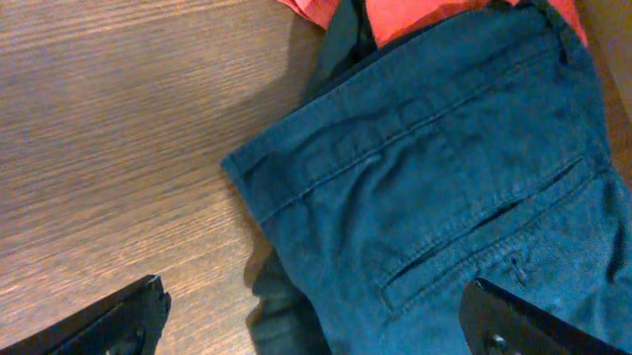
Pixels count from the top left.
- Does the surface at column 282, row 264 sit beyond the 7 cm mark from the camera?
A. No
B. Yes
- B
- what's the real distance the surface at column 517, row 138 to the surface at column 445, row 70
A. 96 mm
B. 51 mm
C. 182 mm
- B
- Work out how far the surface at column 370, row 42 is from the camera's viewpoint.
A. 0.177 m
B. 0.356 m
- A
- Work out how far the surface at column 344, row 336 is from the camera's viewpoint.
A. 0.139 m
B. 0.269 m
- A
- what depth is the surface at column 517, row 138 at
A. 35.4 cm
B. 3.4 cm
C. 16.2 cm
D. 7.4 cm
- C
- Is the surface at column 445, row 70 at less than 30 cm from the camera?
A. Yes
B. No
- A
